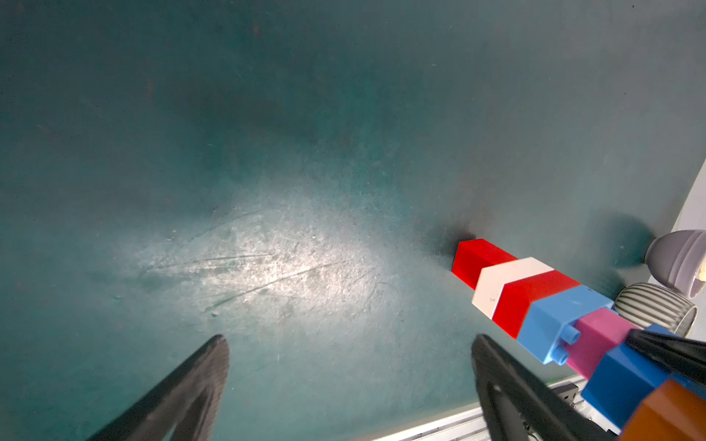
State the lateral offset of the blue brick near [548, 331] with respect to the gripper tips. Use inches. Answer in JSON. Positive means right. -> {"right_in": 4.9}
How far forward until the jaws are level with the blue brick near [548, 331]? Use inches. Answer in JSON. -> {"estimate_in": 1.7}
